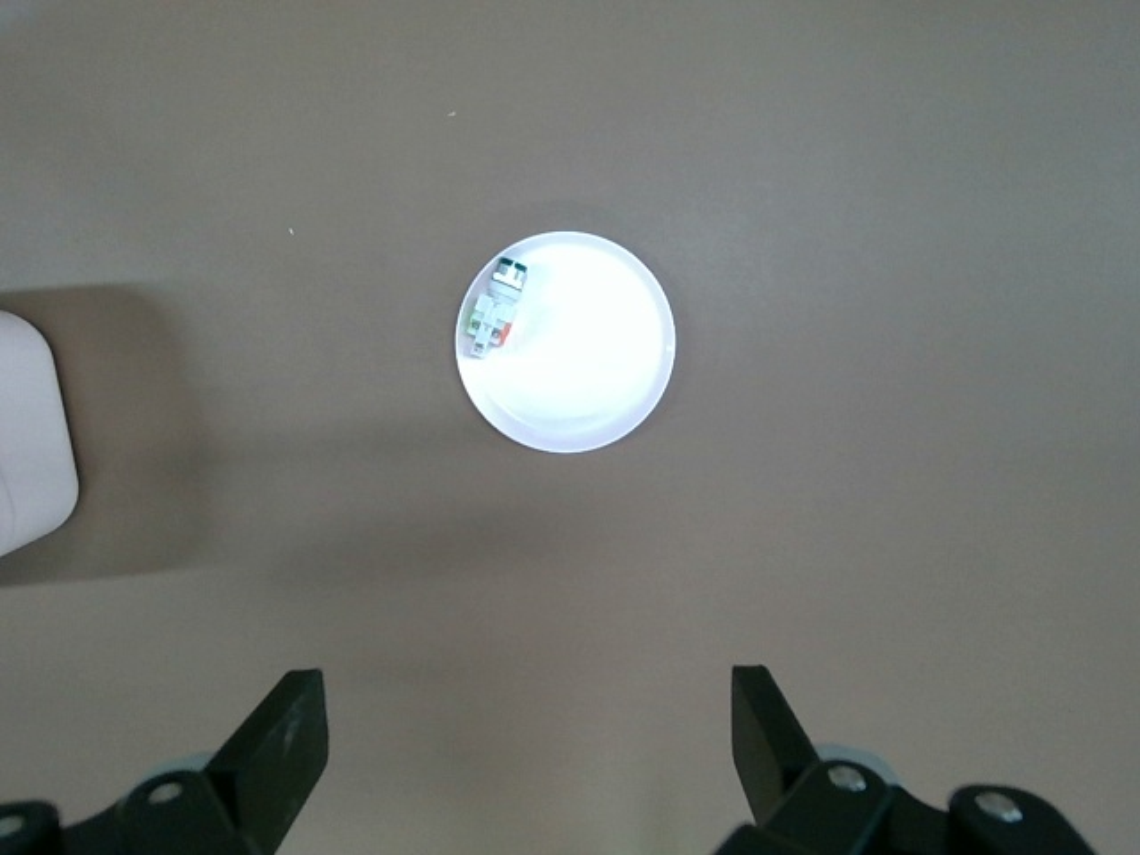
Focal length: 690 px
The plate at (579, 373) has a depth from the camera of 59.6 centimeters.
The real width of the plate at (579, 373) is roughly 18.5 centimeters.
